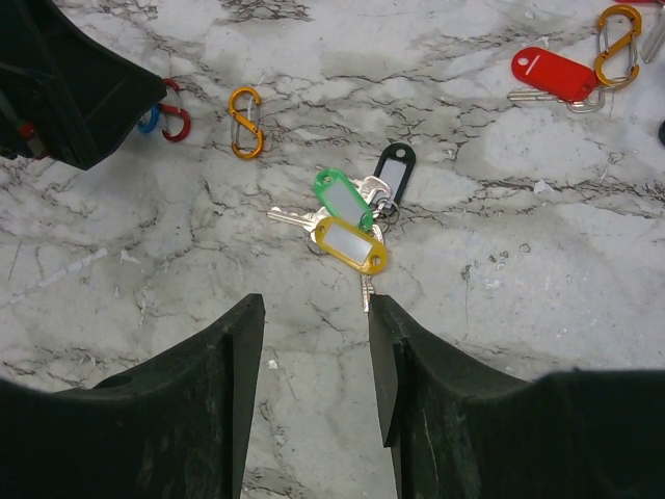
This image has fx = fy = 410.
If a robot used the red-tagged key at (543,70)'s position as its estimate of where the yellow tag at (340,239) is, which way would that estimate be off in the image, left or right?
right

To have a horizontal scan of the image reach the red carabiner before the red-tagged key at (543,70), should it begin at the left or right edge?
left

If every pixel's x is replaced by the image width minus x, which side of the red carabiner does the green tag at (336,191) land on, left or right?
left

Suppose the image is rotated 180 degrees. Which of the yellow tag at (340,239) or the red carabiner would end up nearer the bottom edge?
the red carabiner

